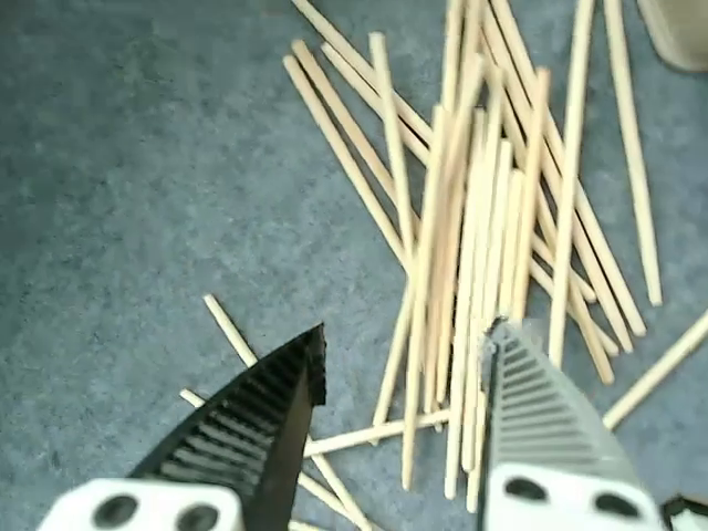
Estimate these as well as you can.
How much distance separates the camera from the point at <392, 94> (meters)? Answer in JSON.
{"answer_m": 0.213}
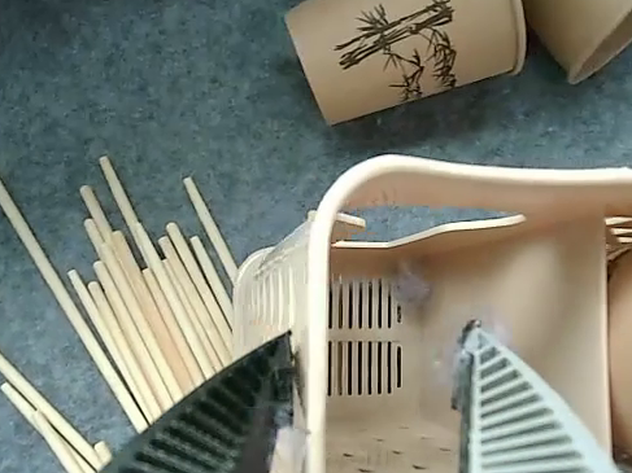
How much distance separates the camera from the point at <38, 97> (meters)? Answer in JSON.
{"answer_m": 0.305}
